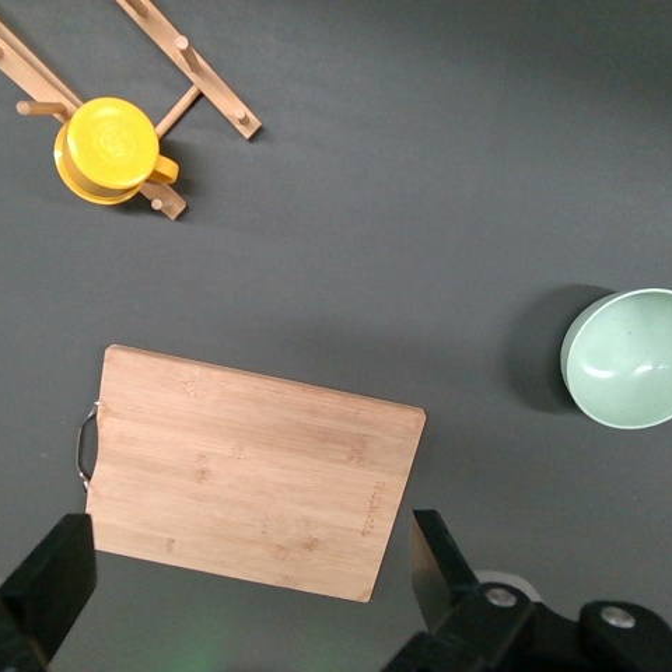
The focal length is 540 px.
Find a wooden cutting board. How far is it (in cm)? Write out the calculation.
Location: (238, 475)
Endpoints: (98, 445), (396, 507)
Size in the image = sqrt((396 - 98)^2 + (507 - 445)^2) = 304 px
True size: about 32.5 cm
Depth = focal length * true size / size in the image = 540 * 32.5 / 304 = 57.7 cm
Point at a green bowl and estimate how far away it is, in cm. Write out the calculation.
Location: (640, 349)
Endpoints: (629, 291), (650, 425)
Size in the image = sqrt((650 - 629)^2 + (425 - 291)^2) = 136 px
True size: about 12.9 cm
Depth = focal length * true size / size in the image = 540 * 12.9 / 136 = 51.2 cm
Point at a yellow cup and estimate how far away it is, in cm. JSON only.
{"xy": [108, 143], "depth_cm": 40.2}
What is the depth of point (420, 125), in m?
0.493
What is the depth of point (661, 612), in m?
0.623
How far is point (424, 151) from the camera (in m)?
0.498
